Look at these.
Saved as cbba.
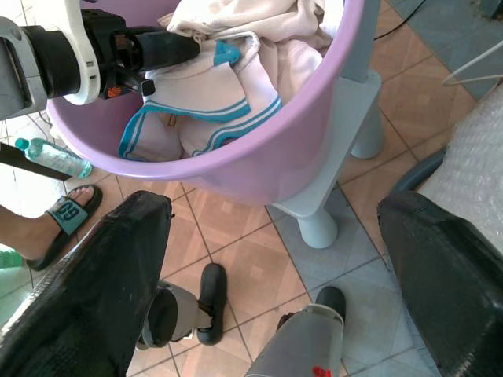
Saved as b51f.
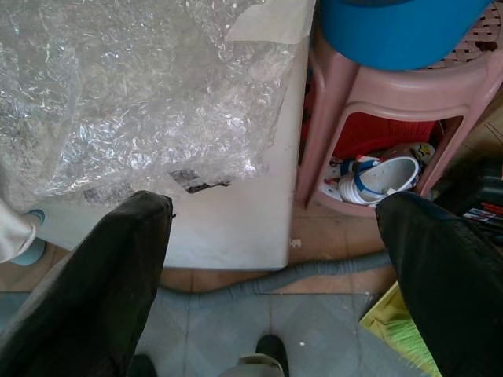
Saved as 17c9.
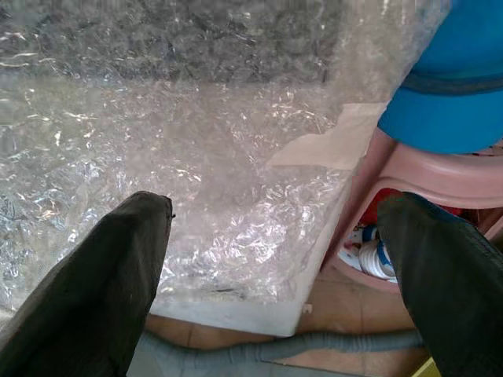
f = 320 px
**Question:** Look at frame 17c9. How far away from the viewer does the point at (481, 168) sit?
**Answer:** Roughly 40.3 cm.

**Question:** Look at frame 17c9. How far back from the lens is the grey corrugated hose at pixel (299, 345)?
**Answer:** It's about 72.3 cm away.

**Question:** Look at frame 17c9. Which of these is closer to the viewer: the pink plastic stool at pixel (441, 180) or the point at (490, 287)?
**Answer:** That would be the point at (490, 287).

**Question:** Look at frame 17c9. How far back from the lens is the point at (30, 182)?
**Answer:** 13.3 cm or so.

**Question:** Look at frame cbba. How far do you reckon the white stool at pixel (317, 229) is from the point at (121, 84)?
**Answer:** Roughly 49.3 cm.

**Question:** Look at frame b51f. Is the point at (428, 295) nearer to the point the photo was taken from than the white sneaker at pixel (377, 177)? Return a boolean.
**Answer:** true

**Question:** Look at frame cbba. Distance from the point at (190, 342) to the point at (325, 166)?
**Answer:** Around 56.7 cm, point to point.

